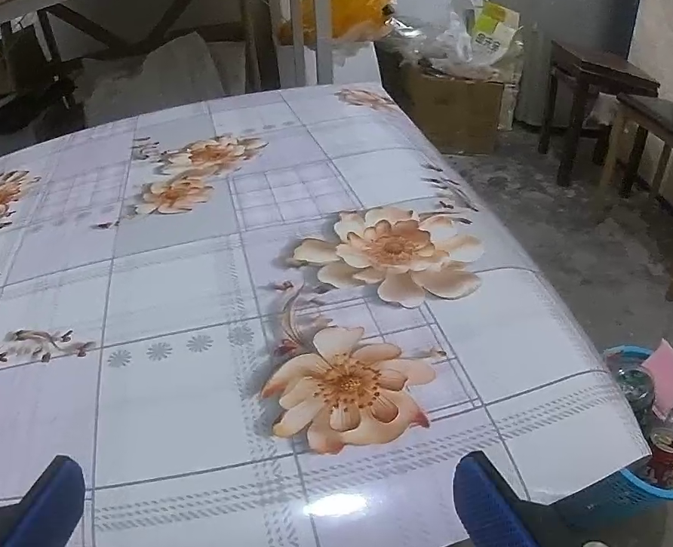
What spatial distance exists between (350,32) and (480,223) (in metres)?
1.513

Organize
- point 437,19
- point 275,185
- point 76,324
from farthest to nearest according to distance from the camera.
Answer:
point 437,19
point 275,185
point 76,324

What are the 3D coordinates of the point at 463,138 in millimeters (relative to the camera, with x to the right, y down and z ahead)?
(447, -472, 1527)

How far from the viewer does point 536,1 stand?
4.723 feet

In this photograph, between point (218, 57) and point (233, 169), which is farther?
point (218, 57)

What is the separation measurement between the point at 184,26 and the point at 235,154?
1426 mm

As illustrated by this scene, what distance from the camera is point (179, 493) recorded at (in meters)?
0.185

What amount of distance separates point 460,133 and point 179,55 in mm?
938

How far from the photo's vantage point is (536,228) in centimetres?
122.6

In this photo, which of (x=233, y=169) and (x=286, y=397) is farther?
(x=233, y=169)

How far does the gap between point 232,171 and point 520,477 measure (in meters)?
0.359

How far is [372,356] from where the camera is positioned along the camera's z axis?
0.253 m

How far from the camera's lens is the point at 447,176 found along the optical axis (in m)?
0.429

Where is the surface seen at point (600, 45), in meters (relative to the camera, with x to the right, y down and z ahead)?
(1.118, -0.966, 1.526)

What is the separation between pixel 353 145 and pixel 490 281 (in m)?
0.227

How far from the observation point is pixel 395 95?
5.540 ft

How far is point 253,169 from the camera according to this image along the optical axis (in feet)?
1.417

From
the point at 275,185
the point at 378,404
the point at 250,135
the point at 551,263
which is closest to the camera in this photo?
the point at 378,404

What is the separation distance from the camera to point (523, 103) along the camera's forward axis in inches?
67.67

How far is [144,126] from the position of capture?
554 mm

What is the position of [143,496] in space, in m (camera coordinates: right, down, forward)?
(-0.087, 0.102, 0.182)

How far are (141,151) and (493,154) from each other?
1.378m

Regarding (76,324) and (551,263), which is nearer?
(76,324)
